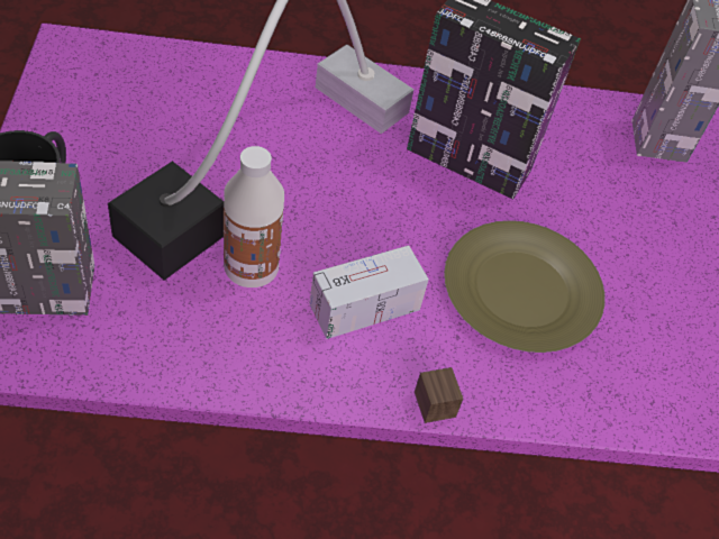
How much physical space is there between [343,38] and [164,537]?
4.756ft

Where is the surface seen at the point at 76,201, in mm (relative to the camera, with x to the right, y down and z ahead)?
(-273, -66, 926)

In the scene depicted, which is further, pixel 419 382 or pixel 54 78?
pixel 54 78

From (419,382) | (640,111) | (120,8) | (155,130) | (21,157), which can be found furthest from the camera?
(120,8)

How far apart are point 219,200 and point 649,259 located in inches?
20.29

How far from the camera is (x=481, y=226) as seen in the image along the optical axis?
1.13m

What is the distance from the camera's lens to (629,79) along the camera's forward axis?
2636mm

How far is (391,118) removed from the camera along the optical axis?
48.07 inches

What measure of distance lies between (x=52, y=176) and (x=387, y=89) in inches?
18.42

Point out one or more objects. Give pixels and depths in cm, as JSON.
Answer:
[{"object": "block", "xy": [438, 394], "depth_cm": 95.6}, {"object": "box", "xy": [489, 92], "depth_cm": 108.6}, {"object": "bottle", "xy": [253, 220], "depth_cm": 96.8}, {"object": "plate", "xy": [525, 286], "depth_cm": 109.8}]

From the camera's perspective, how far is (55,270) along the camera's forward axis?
94.7 centimetres

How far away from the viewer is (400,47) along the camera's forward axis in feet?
8.55

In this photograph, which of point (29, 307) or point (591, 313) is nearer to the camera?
point (29, 307)

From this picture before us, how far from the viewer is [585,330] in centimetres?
105.8

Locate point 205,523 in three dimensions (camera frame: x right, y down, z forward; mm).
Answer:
(-280, 461, 1737)

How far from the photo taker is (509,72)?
105.3 cm

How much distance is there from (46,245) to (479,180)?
1.742 feet

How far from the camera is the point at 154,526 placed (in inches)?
67.88
